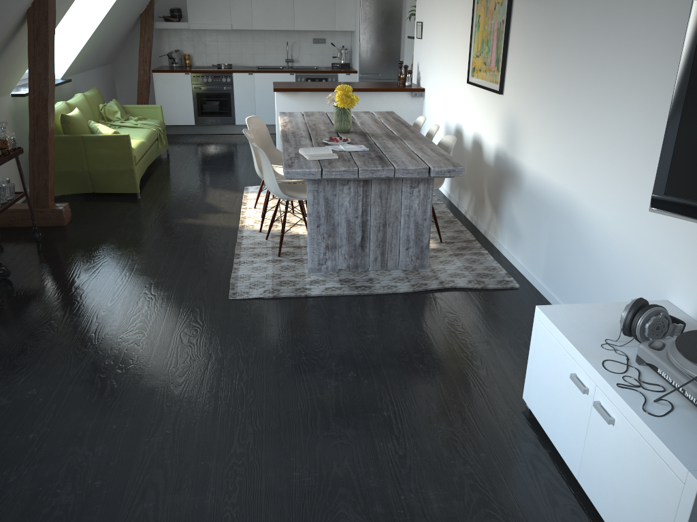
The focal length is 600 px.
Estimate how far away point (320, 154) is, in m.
3.992
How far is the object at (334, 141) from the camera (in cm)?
440.8
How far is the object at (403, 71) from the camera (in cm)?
699.9
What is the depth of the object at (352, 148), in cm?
424.0
